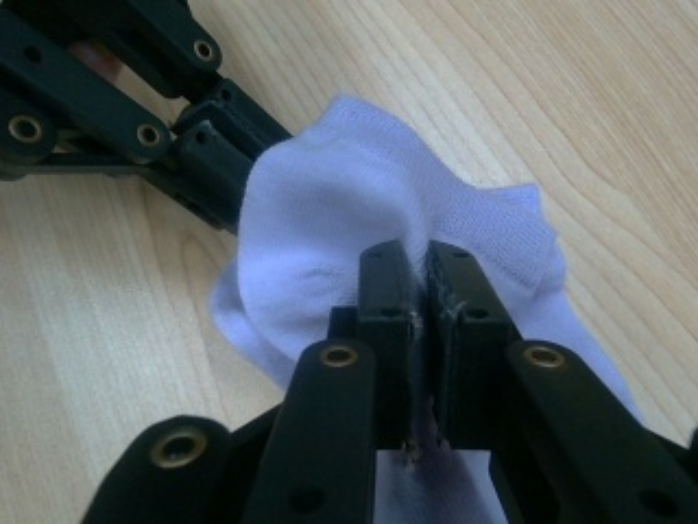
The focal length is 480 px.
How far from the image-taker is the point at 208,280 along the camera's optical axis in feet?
0.47

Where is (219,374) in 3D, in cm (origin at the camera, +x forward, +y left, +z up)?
(13.2, 3.6, -3.1)

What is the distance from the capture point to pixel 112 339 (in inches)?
5.35

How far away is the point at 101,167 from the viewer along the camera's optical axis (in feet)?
0.34

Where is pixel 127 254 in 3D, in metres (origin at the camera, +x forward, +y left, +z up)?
(0.145, 0.067, 0.002)

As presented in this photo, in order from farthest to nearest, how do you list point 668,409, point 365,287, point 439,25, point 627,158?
point 439,25 > point 627,158 > point 668,409 > point 365,287

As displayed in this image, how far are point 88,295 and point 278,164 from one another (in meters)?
0.08

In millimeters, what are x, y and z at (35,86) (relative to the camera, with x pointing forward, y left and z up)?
(89, 57, 32)

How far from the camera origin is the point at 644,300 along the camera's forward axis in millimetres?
139

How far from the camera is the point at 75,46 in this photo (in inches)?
4.70

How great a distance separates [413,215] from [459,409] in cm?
3.8

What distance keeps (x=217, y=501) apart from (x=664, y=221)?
0.511 feet

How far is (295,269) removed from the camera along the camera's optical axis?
0.10m

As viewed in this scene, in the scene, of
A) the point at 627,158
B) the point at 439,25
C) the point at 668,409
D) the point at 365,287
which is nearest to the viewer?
the point at 365,287

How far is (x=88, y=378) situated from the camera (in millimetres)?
132

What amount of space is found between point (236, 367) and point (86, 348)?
4.3 cm

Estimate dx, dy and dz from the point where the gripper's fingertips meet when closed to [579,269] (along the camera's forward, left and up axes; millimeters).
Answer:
(31, -58, 4)

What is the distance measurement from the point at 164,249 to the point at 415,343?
0.10 m

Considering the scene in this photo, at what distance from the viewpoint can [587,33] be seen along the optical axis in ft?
0.58

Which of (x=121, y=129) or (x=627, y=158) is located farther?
(x=627, y=158)

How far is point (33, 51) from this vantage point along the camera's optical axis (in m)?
0.09

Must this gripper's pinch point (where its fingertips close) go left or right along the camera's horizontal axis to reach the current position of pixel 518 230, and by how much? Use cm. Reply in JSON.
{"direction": "right", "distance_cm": 2.4}

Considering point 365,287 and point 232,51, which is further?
point 232,51

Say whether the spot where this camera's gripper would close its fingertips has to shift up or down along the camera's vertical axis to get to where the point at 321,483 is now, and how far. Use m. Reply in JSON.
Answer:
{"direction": "down", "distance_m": 0.016}

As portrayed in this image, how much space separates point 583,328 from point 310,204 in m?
0.09

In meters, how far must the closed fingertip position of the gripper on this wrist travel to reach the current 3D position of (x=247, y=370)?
0.05

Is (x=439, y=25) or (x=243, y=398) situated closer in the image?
(x=243, y=398)
